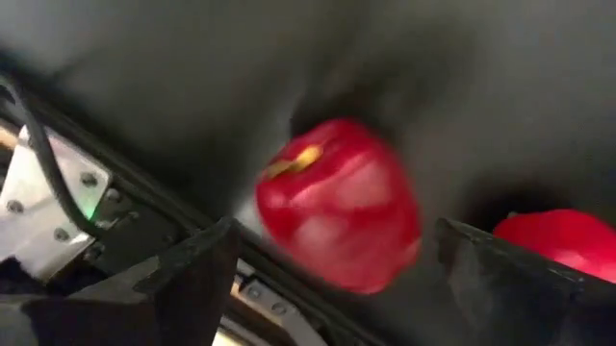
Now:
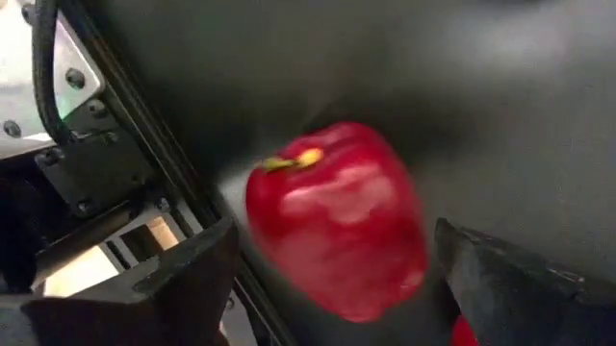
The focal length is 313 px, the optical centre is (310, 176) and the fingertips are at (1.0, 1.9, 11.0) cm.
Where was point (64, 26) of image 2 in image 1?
[62, 142]
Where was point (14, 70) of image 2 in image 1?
[43, 189]
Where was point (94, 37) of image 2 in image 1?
[89, 139]
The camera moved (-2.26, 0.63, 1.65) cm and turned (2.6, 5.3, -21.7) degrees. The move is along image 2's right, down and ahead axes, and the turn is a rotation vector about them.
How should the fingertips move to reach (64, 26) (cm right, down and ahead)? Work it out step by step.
Match in image 1: (62, 142)
Lens distortion: small
Without the rotation = (62, 142) rotated by (-2.6, -5.3, 21.7) degrees = (45, 53)
Disparity in y = 53 − 26 = 27 px
Pixels from centre = 53 − 176 = -123 px
Depth = (focal length × move down − pixels from centre × move ahead) ÷ disparity = (313 × 0.63 − (-123) × 1.65) ÷ 27 = (197.19 − (-202.95)) ÷ 27 = 400.14 ÷ 27 = 14.8 cm
Right of the camera ≈ -11.8 cm
Down from the camera ≈ -7.2 cm
From the fingertips = (right, down, depth) − fingertips = (-11.8, -7.2, 14.8) − (1.0, 1.9, 11.0) = (-12.8, -9.1, 3.8) cm
Between the fingers? no
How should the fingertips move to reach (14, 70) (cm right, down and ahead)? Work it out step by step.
Match in image 1: (43, 189)
Lens distortion: small
Without the rotation = (43, 189) rotated by (-2.6, -5.3, 21.7) degrees = (4, 91)
Disparity in y = 91 − 70 = 21 px
Pixels from centre = 91 − 176 = -85 px
Depth = (focal length × move down − pixels from centre × move ahead) ÷ disparity = (313 × 0.63 − (-85) × 1.65) ÷ 21 = (197.19 − (-140.25)) ÷ 21 = 337.44 ÷ 21 = 16.1 cm
Right of the camera ≈ -15.4 cm
Down from the camera ≈ -5.5 cm
From the fingertips = (right, down, depth) − fingertips = (-15.4, -5.5, 16.1) − (1.0, 1.9, 11.0) = (-16.4, -7.4, 5.1) cm
Between the fingers? no
